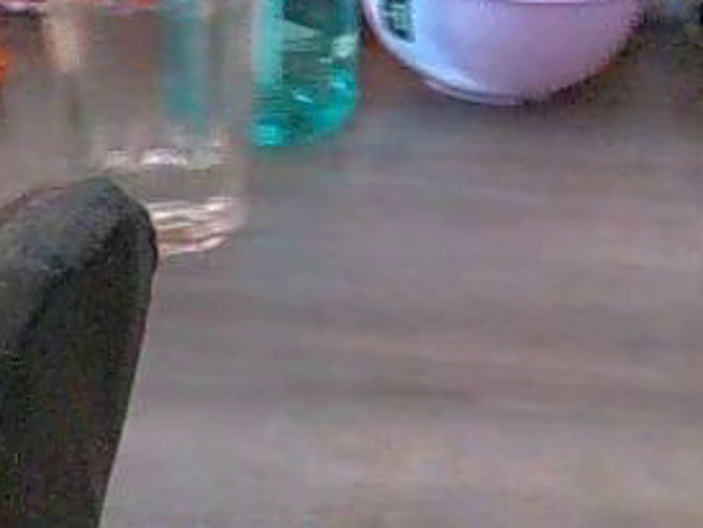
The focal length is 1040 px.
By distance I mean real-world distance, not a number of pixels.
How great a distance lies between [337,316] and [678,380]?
101 millimetres

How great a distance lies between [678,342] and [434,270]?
0.081 m

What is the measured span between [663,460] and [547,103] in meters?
0.251

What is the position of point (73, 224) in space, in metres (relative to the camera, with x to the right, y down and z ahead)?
(-0.022, -0.003, 0.084)

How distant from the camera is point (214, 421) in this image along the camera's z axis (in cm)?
26.8

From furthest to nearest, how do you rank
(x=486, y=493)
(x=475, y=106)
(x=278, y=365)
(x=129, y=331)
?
1. (x=475, y=106)
2. (x=278, y=365)
3. (x=486, y=493)
4. (x=129, y=331)

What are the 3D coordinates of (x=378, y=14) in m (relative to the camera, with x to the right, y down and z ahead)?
(0.012, -0.113, 0.461)

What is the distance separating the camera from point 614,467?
0.258m

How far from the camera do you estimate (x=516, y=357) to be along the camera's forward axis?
30.0 cm

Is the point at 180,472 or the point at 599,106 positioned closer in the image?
the point at 180,472

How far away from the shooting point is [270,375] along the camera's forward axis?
11.30 inches

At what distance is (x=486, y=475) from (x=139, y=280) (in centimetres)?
17.3

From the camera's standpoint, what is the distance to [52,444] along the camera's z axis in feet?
0.251

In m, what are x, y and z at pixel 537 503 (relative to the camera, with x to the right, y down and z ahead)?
(0.044, 0.056, 0.246)

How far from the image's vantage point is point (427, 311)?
1.049 ft

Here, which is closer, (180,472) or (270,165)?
(180,472)

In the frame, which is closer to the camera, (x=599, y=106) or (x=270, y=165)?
(x=270, y=165)

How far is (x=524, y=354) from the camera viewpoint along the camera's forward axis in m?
0.301

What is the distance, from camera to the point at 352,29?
1.397ft

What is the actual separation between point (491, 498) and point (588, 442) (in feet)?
0.117

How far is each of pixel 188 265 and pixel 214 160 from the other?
1.44 inches

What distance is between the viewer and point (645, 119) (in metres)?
0.470

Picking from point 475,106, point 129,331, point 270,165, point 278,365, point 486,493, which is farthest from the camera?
point 475,106
